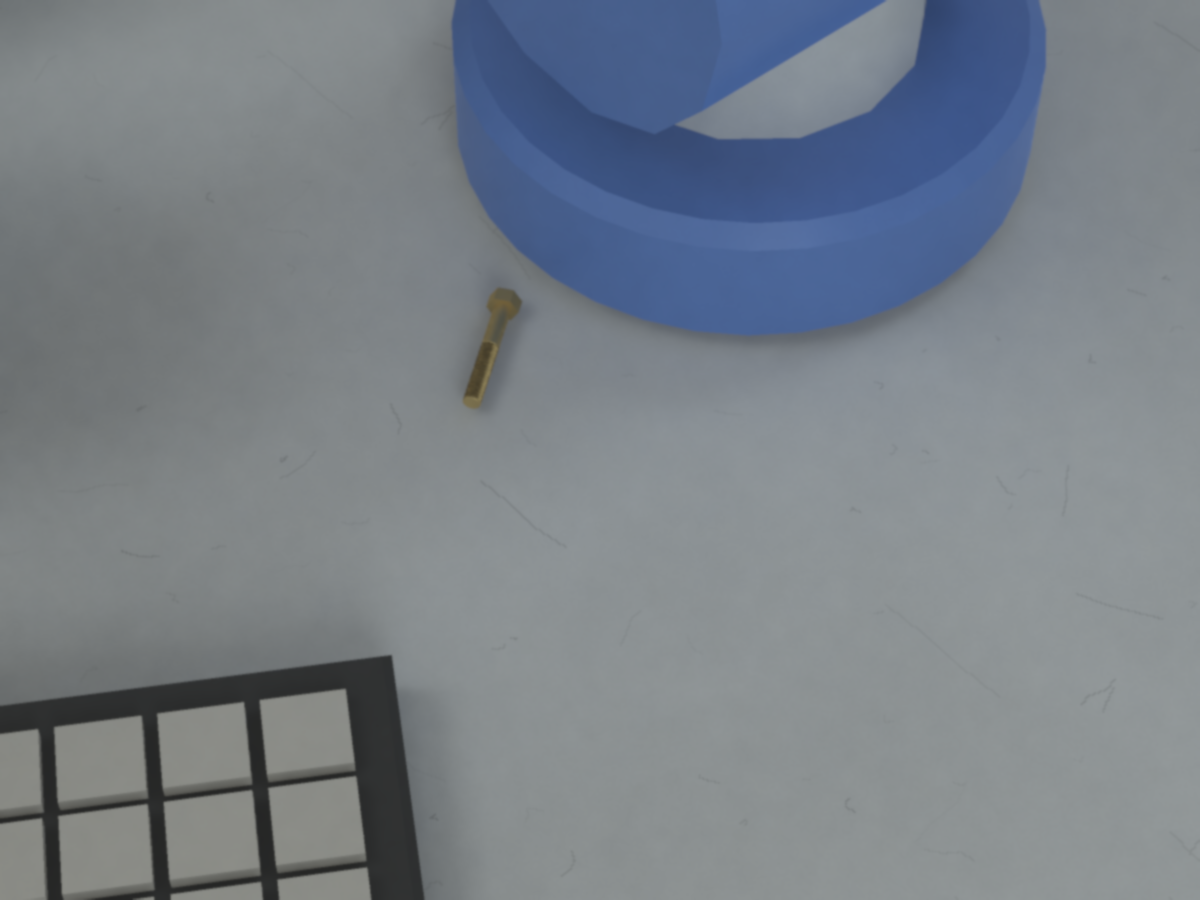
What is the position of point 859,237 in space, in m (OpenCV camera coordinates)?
(0.053, -0.043, 0.573)

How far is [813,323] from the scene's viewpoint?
1.942 feet

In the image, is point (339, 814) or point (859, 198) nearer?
point (339, 814)

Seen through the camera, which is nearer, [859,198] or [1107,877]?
[1107,877]

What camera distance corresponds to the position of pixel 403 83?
64.3 cm

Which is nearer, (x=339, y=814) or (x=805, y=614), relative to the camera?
(x=339, y=814)

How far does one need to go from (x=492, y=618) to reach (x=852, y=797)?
80 millimetres

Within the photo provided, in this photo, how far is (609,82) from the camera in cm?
55.8

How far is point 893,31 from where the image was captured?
578 mm

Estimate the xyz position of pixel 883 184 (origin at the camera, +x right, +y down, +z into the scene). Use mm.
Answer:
(58, -55, 577)

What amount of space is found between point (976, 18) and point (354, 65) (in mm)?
143

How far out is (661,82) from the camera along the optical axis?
1.773ft

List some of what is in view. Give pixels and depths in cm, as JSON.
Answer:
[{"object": "bolt", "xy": [490, 345], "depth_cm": 59.0}]

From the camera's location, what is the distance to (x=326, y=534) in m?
0.567

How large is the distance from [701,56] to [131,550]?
0.500 feet

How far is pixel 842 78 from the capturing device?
57.7 cm

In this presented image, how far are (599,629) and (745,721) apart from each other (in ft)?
0.115

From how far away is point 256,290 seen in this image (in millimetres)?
605
